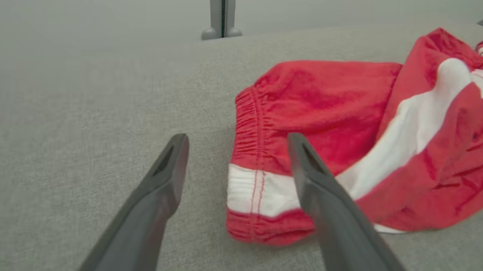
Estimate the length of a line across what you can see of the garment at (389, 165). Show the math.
Physical size ≈ 12.4 cm
Edge pixels: (367, 62), (404, 231)
Apparent size = sqrt((404 - 367)^2 + (231 - 62)^2) = 173 px
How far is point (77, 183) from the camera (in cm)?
17.6
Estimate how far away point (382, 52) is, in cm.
34.5
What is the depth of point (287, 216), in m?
0.119
